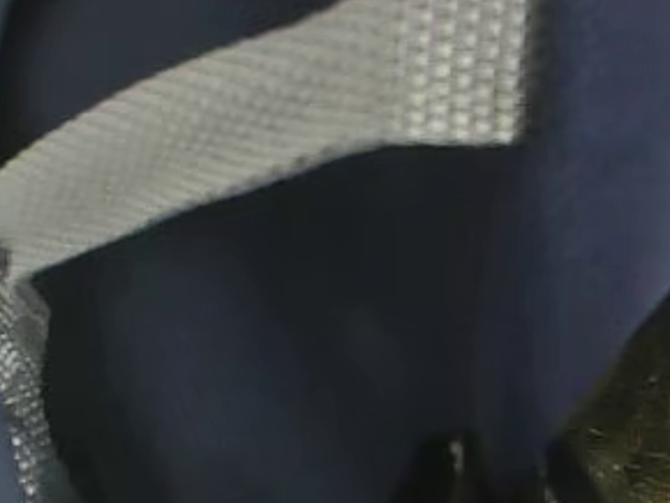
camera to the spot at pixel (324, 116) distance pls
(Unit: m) 0.108 m
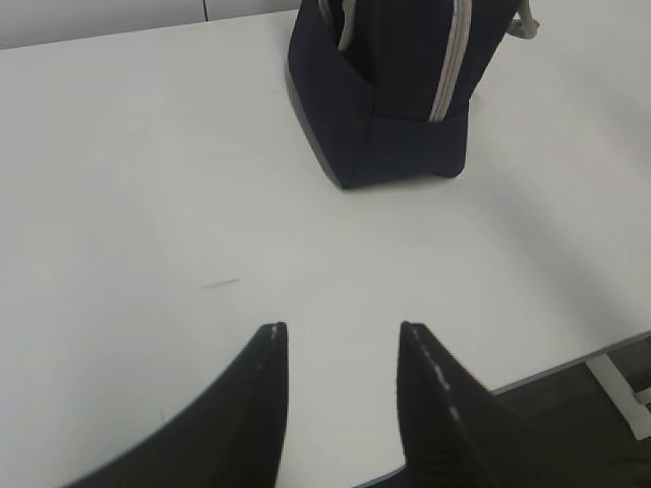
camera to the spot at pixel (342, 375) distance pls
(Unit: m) 0.368 m
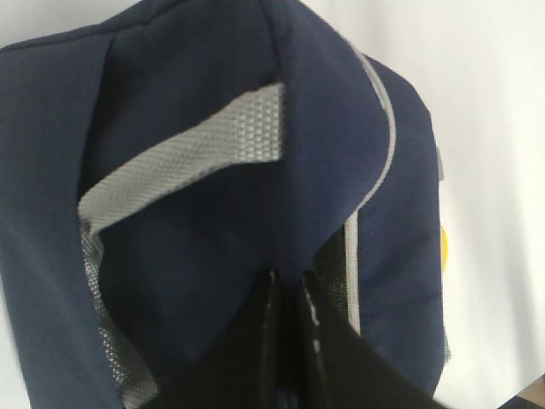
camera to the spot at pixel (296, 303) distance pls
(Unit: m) 0.097 m
